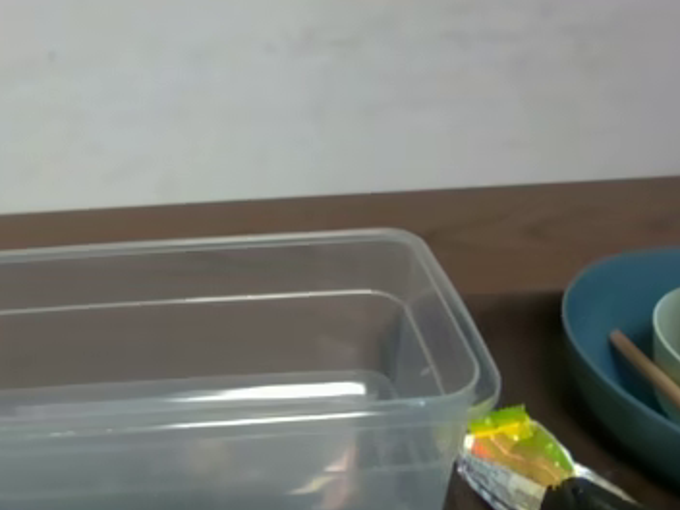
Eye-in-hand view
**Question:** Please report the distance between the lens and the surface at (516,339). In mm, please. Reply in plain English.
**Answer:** From where the picture was taken, the surface at (516,339) is about 420 mm away.

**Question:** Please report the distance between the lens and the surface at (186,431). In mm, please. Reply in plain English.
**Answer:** From where the picture was taken, the surface at (186,431) is about 197 mm away.

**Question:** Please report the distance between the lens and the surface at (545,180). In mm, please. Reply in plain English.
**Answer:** From where the picture was taken, the surface at (545,180) is about 662 mm away.

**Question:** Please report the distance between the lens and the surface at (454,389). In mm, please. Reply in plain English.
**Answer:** From where the picture was taken, the surface at (454,389) is about 243 mm away.

